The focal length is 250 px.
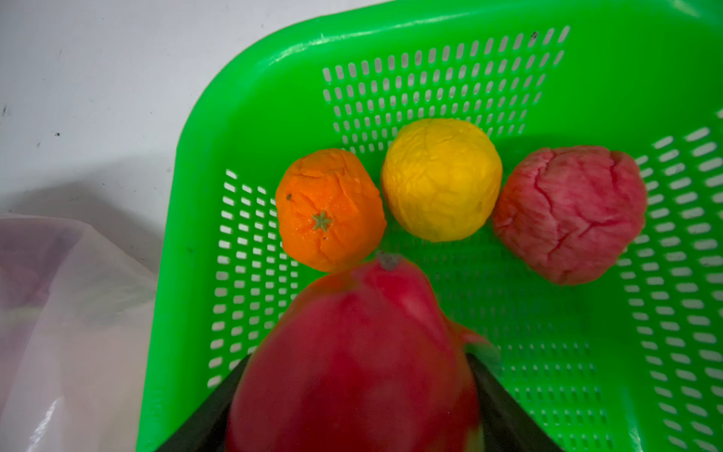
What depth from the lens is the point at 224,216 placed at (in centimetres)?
13.5

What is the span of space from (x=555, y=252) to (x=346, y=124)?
0.142 m

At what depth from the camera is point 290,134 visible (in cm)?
16.3

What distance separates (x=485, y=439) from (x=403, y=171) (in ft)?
0.349

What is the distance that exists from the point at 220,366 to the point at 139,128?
272 millimetres

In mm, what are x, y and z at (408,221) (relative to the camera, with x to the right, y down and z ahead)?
(28, 0, 150)

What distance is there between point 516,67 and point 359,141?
10.3 centimetres

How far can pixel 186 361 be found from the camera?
0.339 feet

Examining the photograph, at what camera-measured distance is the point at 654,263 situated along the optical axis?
13.9cm

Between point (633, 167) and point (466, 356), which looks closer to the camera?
point (466, 356)

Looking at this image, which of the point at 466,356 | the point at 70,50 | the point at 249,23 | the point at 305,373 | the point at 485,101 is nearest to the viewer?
the point at 305,373

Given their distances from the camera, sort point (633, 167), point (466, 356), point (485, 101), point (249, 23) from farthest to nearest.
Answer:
point (249, 23), point (485, 101), point (633, 167), point (466, 356)

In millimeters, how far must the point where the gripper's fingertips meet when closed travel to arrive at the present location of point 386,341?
34

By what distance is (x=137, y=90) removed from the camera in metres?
0.278

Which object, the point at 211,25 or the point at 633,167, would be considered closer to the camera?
the point at 633,167

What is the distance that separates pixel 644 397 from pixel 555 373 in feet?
0.133

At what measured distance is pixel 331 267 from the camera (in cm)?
14.6

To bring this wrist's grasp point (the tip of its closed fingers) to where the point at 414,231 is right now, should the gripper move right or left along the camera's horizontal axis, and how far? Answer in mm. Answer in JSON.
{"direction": "right", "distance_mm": 33}

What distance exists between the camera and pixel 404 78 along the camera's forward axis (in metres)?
0.147

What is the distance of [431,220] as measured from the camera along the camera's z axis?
0.454 feet

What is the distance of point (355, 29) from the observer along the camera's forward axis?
129mm

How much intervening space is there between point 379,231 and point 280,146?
0.080 metres

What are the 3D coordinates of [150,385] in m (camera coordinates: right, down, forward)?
(-0.081, 0.059, 0.097)

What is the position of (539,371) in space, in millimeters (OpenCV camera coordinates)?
(113, 89, 161)

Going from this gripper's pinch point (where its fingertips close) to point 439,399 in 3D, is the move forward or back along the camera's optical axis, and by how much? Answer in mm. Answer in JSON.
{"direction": "back", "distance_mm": 28}

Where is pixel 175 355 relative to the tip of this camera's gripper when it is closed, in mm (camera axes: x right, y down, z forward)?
(-73, 0, 7)

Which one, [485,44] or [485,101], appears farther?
[485,101]
